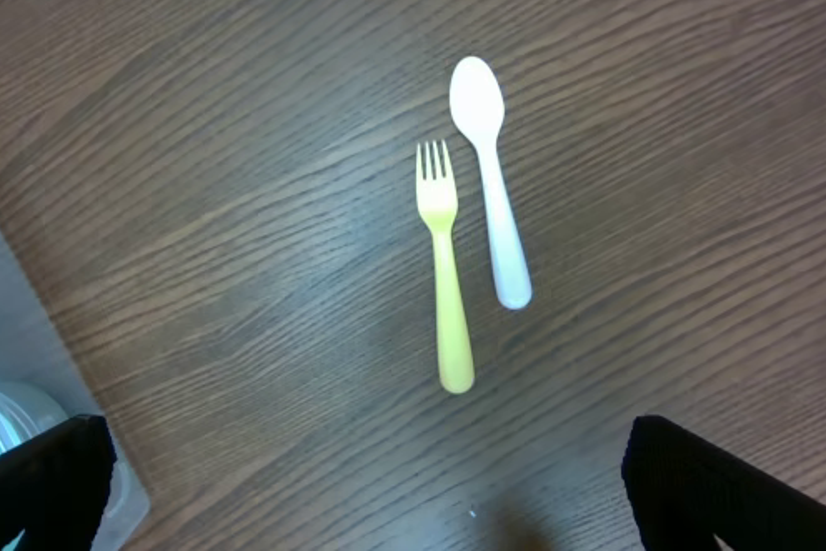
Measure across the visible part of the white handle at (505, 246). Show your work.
Real span ≈ 10.2 cm
Edges: (488, 149), (517, 308)
Span in pixels = sqrt((517 - 488)^2 + (308 - 149)^2) = 162 px
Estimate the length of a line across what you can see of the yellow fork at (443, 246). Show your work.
Real span ≈ 16.3 cm
Edges: (430, 144), (462, 391)
Span in pixels = sqrt((462 - 430)^2 + (391 - 144)^2) = 249 px
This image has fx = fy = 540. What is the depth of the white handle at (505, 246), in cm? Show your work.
Depth = focal length * real span / span in pixels = 540 * 10.2 / 162 = 34.0 cm
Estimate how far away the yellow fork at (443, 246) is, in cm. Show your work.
Depth = focal length * real span / span in pixels = 540 * 16.3 / 249 = 35.3 cm
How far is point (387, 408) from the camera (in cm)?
35.8
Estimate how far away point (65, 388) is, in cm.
35.1
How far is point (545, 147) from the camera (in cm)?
34.7
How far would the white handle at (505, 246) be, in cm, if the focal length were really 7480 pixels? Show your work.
Depth = focal length * real span / span in pixels = 7480 * 10.2 / 162 = 471.0 cm
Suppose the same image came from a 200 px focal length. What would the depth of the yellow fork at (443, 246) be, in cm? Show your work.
Depth = focal length * real span / span in pixels = 200 * 16.3 / 249 = 13.1 cm
